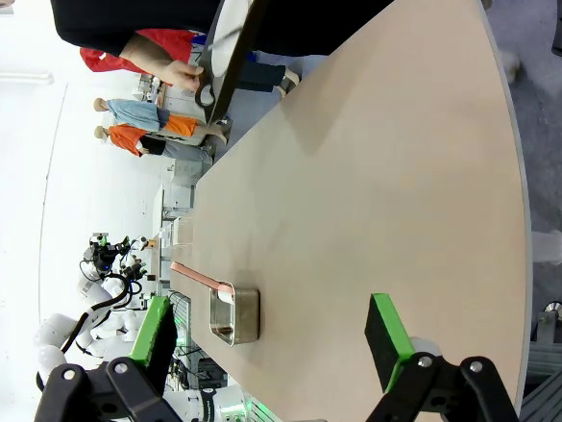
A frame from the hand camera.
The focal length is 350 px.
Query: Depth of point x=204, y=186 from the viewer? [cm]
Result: 119.7
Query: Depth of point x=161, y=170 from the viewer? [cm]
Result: 478.3
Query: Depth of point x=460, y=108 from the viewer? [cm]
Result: 29.3
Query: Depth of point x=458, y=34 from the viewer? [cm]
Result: 29.0
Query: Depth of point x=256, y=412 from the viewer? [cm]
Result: 97.2
